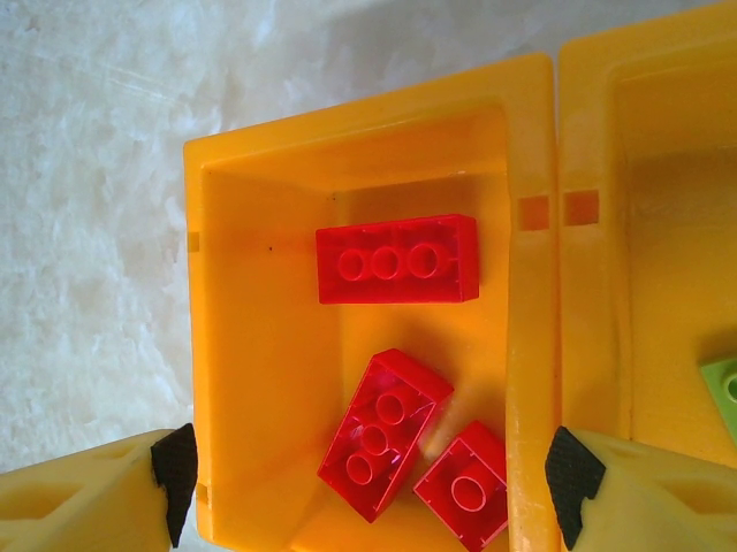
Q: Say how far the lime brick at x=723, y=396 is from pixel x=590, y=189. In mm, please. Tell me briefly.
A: As the crow flies, the lime brick at x=723, y=396 to pixel x=590, y=189 is 93 millimeters.
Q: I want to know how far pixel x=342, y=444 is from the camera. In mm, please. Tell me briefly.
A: Pixel x=342, y=444 lies at roughly 194 millimeters from the camera.
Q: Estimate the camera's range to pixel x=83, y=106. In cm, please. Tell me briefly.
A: From the lens, pixel x=83, y=106 is about 33.9 centimeters away.
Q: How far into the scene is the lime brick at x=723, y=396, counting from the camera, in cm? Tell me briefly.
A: Looking through the camera, the lime brick at x=723, y=396 is about 13.5 centimeters away.
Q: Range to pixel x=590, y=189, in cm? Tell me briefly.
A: The z-distance from the camera to pixel x=590, y=189 is 9.2 centimeters.
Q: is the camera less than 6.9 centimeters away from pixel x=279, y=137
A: No.
